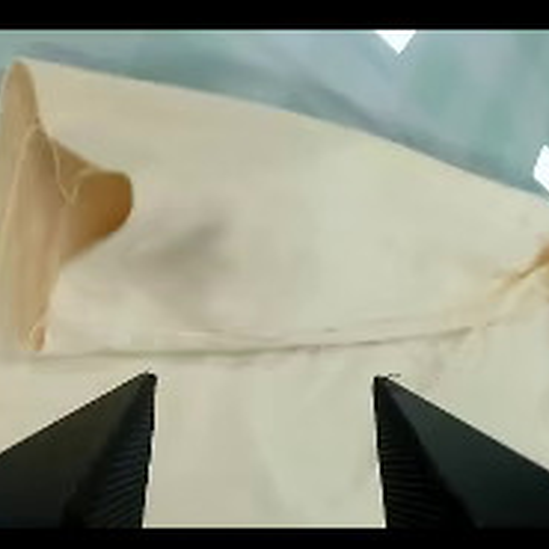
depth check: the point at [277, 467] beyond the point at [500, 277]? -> no
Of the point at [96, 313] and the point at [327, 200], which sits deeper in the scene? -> the point at [327, 200]
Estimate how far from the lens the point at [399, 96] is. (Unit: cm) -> ~37.6 cm
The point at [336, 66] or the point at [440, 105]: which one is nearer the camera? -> the point at [336, 66]
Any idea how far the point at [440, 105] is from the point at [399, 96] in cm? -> ~3.8 cm
